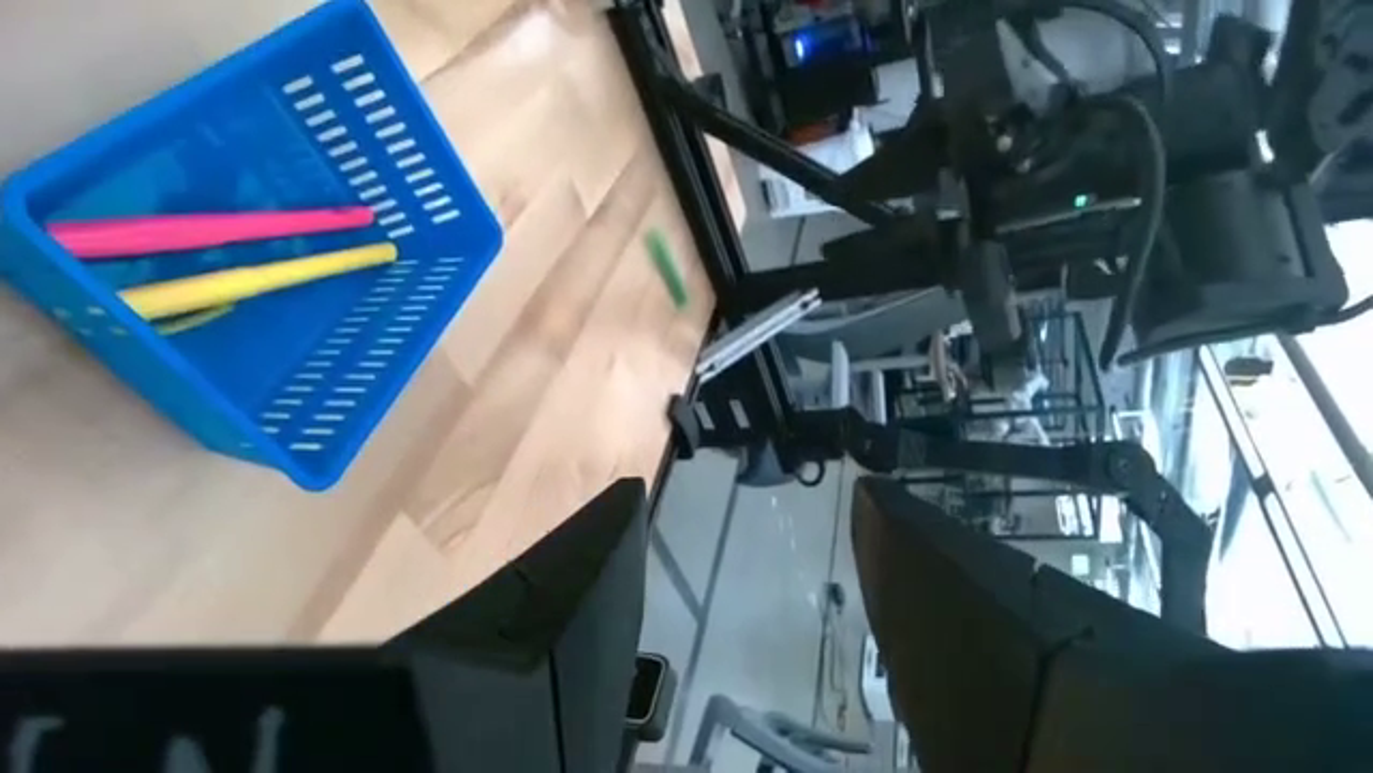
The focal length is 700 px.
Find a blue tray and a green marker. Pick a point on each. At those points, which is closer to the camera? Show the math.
Blue tray: pixel (297, 127), depth ≈ 28.8 cm
Green marker: pixel (655, 239), depth ≈ 62.0 cm
Comparison: 28.8 < 62.0
Answer: blue tray
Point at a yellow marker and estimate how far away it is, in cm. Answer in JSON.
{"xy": [187, 293], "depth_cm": 23.4}
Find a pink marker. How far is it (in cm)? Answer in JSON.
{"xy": [121, 237], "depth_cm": 21.3}
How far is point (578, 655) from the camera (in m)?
0.065
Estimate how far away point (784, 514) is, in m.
3.918
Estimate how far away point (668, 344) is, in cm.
62.5
